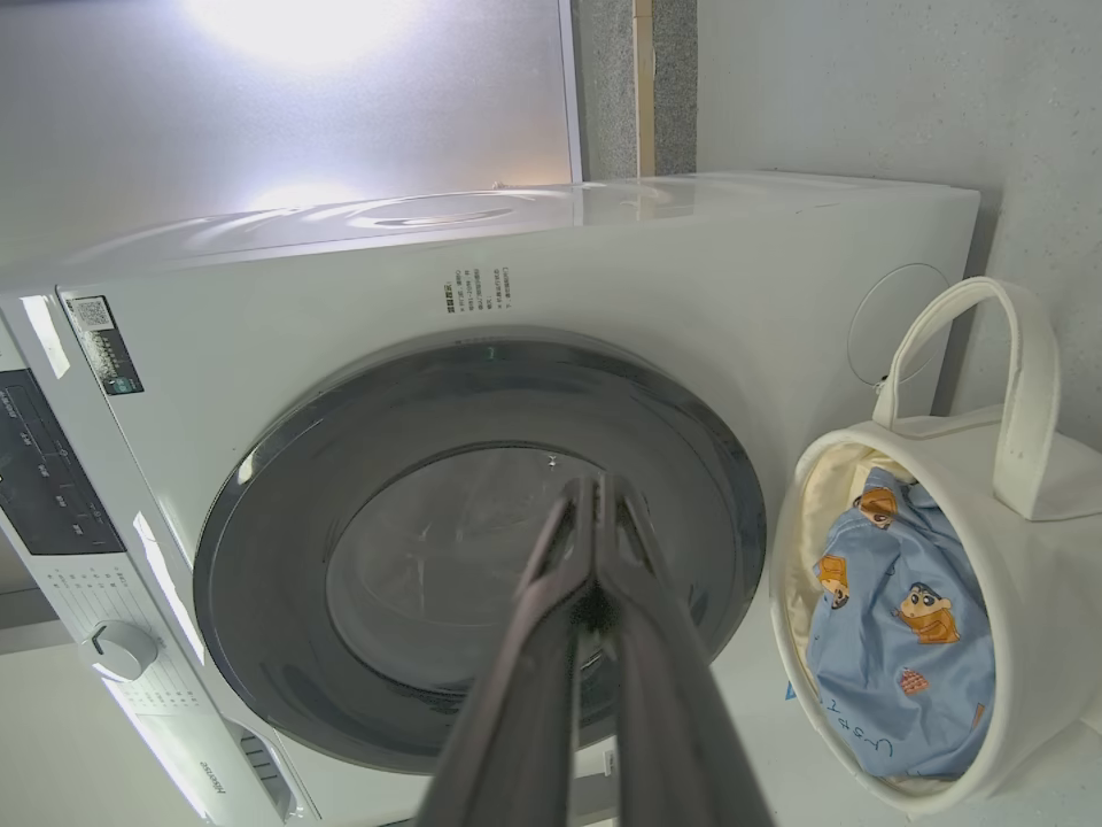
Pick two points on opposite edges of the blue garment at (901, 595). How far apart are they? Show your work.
Actual size ≈ 22.2 cm
Endpoints: (901, 482), (901, 774)
Size in the image = 774 − 482 = 292 px
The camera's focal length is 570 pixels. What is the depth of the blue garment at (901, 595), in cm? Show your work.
Depth = focal length × actual size / size in the image = 570 × 22.2 / 292 = 43.3 cm
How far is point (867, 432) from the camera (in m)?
0.398
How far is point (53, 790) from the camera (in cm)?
118.5
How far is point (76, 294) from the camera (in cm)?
34.0
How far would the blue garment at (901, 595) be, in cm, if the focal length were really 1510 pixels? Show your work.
Depth = focal length × actual size / size in the image = 1510 × 22.2 / 292 = 114.8 cm
